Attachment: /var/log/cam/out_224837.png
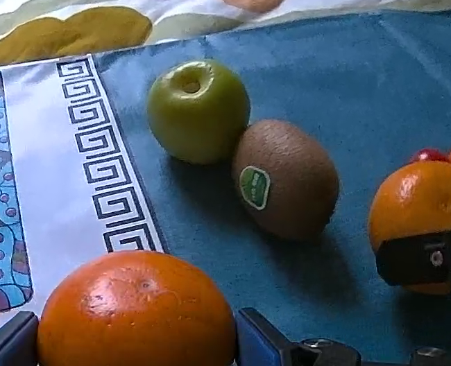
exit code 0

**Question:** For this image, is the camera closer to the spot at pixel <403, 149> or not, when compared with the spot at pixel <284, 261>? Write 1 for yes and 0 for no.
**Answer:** 0

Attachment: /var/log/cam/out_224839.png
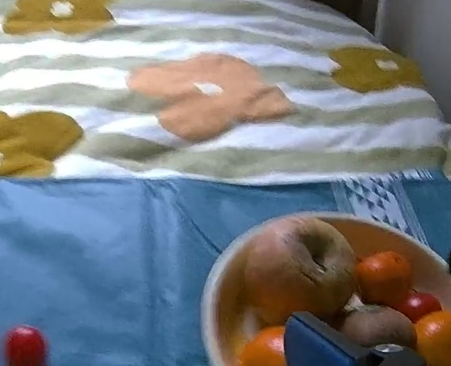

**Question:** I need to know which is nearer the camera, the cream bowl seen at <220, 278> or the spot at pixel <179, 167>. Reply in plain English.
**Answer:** The cream bowl seen at <220, 278> sits closer.

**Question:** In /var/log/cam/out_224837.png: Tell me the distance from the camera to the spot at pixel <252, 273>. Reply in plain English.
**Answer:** Its depth is about 9.4 inches.

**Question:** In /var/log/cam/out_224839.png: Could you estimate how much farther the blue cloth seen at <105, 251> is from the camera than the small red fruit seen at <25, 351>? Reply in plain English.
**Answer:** 4.0 inches behind.

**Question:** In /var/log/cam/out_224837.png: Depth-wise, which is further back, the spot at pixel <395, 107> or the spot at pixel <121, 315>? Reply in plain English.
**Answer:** The spot at pixel <395, 107> is more distant.

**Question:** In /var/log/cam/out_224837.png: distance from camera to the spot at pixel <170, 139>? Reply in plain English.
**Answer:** Maybe 10.2 inches.

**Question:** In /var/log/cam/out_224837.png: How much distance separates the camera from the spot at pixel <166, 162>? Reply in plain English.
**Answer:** 11.1 inches or so.

